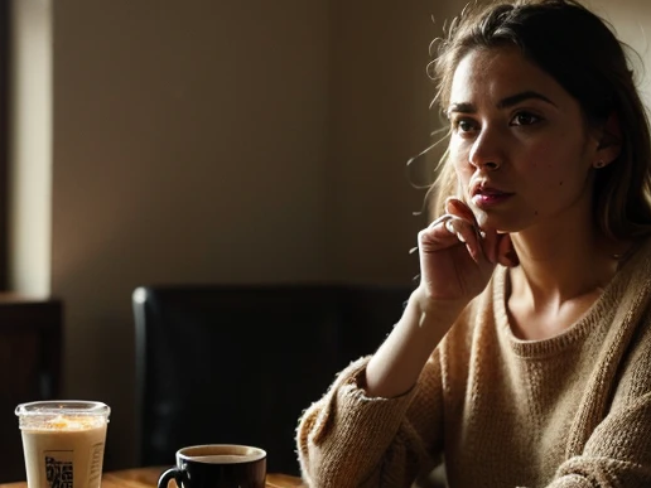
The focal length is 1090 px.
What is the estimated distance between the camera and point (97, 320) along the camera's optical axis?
250 cm

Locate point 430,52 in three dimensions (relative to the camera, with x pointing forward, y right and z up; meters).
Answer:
(2.57, 0.25, 0.45)

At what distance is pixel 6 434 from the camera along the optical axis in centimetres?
223

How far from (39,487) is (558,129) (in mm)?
750

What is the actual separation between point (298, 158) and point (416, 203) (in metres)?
0.39

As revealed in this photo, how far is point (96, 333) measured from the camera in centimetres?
250

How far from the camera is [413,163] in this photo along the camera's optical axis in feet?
8.76

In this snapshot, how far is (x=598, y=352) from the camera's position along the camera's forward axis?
1361 millimetres

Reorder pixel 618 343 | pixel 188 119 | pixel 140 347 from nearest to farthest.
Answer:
1. pixel 618 343
2. pixel 140 347
3. pixel 188 119

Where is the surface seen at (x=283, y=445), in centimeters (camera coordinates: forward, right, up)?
(229, -9, -43)

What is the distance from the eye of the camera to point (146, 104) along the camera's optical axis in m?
2.55

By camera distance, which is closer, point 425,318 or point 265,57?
point 425,318

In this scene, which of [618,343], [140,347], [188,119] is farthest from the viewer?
[188,119]

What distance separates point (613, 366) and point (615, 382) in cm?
2

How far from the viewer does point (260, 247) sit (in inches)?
110

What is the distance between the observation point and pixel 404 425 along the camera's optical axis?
1.44m

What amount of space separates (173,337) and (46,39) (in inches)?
29.0

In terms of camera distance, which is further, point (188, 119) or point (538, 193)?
point (188, 119)

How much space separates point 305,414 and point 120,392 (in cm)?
119

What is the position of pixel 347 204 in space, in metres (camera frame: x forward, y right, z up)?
(2.85, 0.06, 0.10)

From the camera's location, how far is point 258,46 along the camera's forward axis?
9.03 ft

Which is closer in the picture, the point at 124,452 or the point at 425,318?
the point at 425,318

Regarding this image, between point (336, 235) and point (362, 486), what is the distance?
154 cm
